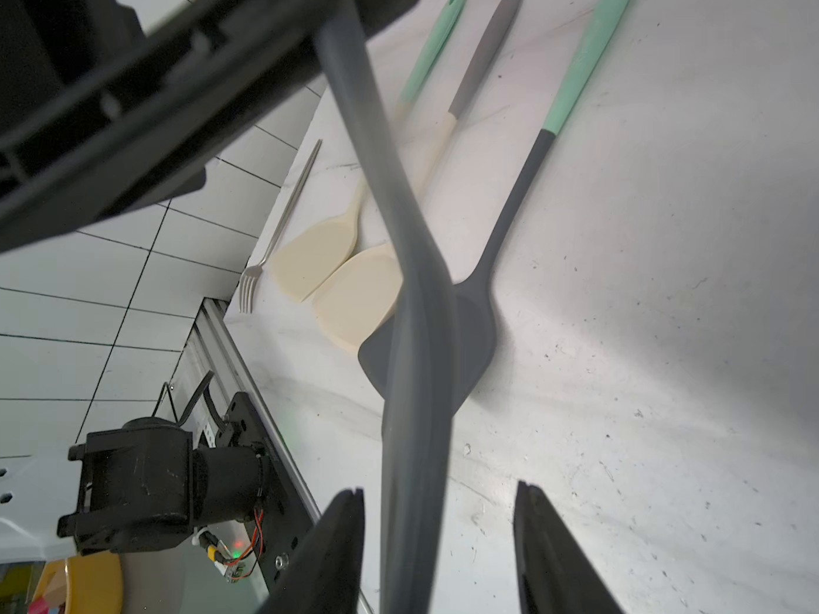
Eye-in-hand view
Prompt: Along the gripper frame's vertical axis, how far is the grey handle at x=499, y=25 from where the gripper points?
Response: 0.123 m up

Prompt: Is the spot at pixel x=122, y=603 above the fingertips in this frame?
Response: no

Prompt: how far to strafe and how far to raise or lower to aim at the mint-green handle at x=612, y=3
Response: 0.117 m to the right, 0.128 m up

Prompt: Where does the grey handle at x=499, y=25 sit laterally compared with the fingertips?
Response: 0.052 m to the right

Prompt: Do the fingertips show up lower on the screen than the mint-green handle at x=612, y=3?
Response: yes

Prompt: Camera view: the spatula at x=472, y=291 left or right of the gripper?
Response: right

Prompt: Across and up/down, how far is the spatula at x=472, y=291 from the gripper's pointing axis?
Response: 0.025 m to the right, 0.044 m down

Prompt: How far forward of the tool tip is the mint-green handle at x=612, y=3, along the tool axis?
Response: 0.253 m

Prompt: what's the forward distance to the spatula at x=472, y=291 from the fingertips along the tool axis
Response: 0.191 m

